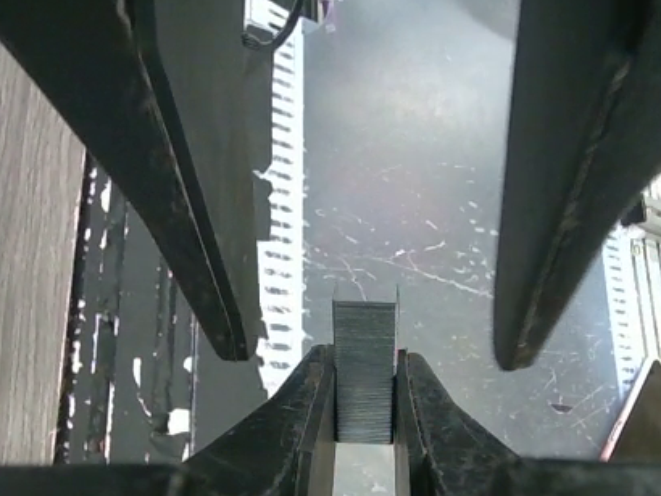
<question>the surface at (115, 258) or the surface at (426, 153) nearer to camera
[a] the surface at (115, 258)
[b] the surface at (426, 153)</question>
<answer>[a]</answer>
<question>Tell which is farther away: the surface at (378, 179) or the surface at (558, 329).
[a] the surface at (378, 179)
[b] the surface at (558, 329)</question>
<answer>[b]</answer>
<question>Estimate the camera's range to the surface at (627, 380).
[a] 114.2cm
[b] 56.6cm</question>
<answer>[b]</answer>
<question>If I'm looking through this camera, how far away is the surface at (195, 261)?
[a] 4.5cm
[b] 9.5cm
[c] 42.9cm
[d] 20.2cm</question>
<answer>[b]</answer>
